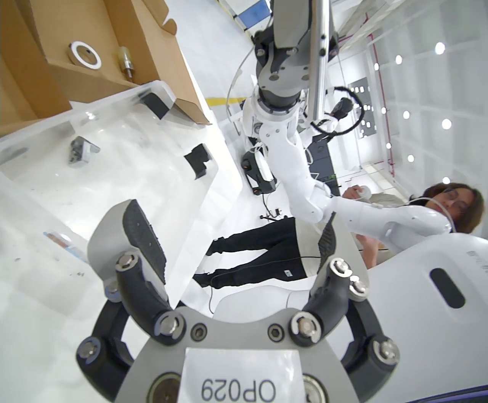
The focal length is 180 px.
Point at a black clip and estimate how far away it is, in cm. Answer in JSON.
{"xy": [196, 160], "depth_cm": 40.7}
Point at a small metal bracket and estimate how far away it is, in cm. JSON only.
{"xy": [82, 150], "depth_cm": 23.7}
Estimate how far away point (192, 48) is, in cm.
227.4
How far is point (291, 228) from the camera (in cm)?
108.9
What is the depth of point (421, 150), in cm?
455.6
